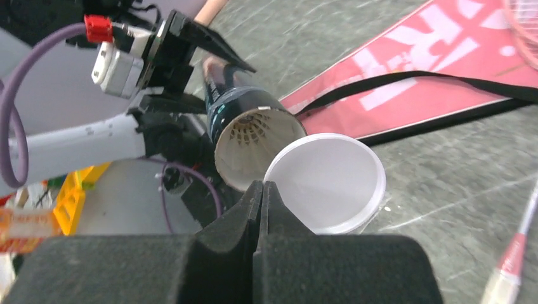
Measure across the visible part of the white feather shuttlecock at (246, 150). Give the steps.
Actual span ≈ 6.2 cm
Endpoints: (221, 176), (285, 111)
Apparent span = sqrt((285 - 221)^2 + (176 - 111)^2) = 91 px
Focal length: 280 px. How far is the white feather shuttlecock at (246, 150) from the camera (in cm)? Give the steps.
Distance from the camera = focal length * actual span / apparent span = 280 * 6.2 / 91 = 19.1 cm
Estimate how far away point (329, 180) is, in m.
0.141
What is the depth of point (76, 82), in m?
0.627
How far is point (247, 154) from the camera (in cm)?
20.0
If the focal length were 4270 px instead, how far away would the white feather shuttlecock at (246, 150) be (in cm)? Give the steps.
Distance from the camera = focal length * actual span / apparent span = 4270 * 6.2 / 91 = 290.9 cm
